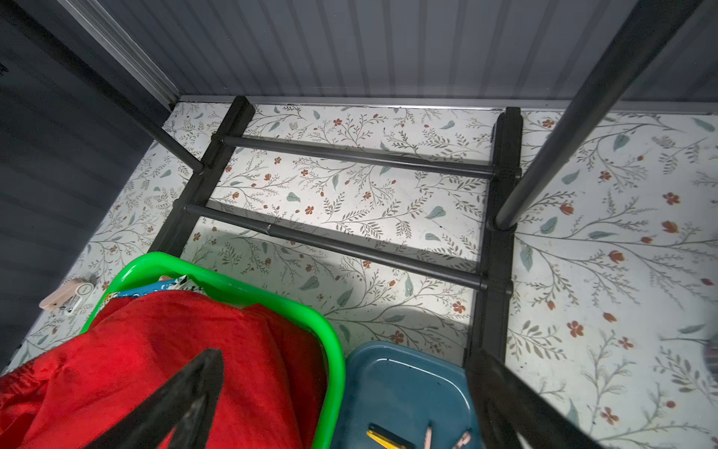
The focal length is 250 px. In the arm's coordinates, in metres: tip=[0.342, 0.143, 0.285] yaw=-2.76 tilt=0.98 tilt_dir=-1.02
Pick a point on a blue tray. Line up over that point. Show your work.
Blue tray: at (405, 388)
Spot straight below the gripper: (396, 366)
Gap right in the picture ≈ 0.008 m
Gap up in the picture ≈ -0.023 m
Picture right, in the arm's axes = (cos(yaw), sin(yaw)) = (cos(-2.76), sin(-2.76)) = (-0.928, -0.372)
Picture up, in the arm's axes = (-sin(yaw), cos(yaw)) = (0.372, -0.928)
Move = gap right × picture right + gap up × picture up = 0.008 × (-0.928, -0.372) + (-0.023) × (0.372, -0.928) = (-0.016, 0.018) m
Goal = tip + move = (0.342, 0.143) + (-0.016, 0.018) = (0.326, 0.161) m
Distance to move = √((-0.016)² + 0.018²) = 0.024 m
Lined up to begin with (within 0.02 m)? 0.024 ≥ 0.02, so no
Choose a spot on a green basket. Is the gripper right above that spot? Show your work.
Green basket: at (150, 265)
Spot straight below the gripper: (396, 366)
Gap right in the picture ≈ -0.349 m
Gap up in the picture ≈ 0.118 m
Picture right, in the arm's axes = (cos(yaw), sin(yaw)) = (cos(-2.76), sin(-2.76)) = (-0.928, -0.372)
Picture up, in the arm's axes = (-sin(yaw), cos(yaw)) = (0.372, -0.928)
Move = gap right × picture right + gap up × picture up = -0.349 × (-0.928, -0.372) + 0.118 × (0.372, -0.928) = (0.368, 0.020) m
Goal = tip + move = (0.342, 0.143) + (0.368, 0.020) = (0.710, 0.163) m
Distance to move = √(0.368² + 0.020²) = 0.369 m
Lined up (within 0.02 m)? 0.369 ≥ 0.02, so no
